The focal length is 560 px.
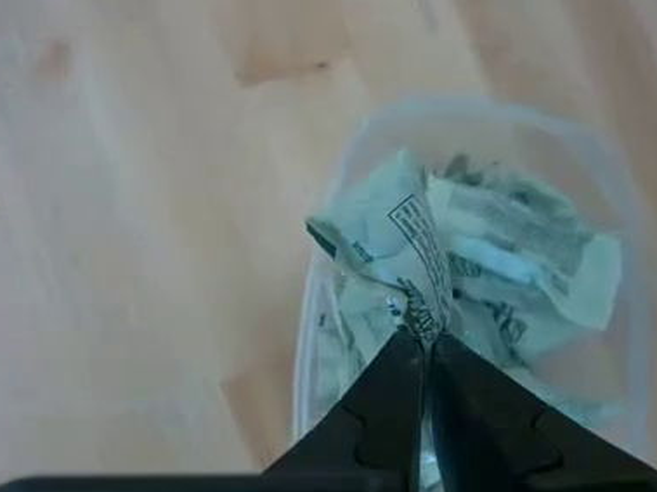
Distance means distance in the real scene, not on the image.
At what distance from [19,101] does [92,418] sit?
108 millimetres

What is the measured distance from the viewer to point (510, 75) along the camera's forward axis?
216mm

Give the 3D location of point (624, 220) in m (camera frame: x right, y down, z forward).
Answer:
(0.116, -0.010, 0.211)

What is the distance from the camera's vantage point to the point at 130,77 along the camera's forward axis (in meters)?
0.201

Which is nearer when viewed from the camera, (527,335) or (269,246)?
(527,335)

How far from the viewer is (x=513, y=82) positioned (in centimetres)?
21.6

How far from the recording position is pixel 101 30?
0.666 feet

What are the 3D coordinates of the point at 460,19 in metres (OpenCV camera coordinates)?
(0.052, -0.088, 0.218)

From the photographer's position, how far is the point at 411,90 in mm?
211

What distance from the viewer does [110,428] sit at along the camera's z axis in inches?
7.17

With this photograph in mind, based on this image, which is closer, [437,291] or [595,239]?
[437,291]

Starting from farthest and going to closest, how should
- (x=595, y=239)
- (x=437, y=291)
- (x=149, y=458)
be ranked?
(x=149, y=458), (x=595, y=239), (x=437, y=291)

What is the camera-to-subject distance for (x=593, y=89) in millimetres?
219

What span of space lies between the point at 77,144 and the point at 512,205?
143 millimetres

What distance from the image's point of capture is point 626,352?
202 millimetres

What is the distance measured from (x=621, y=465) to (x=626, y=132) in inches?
7.70

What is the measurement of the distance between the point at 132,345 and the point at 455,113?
5.54 inches

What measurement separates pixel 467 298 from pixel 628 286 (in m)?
0.096

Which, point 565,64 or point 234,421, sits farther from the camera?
point 565,64

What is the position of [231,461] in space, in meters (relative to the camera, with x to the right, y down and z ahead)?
(-0.031, 0.070, 0.184)

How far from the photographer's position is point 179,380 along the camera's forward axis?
0.187 m

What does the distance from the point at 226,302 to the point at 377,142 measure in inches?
3.08

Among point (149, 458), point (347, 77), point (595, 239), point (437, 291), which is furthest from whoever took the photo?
point (347, 77)
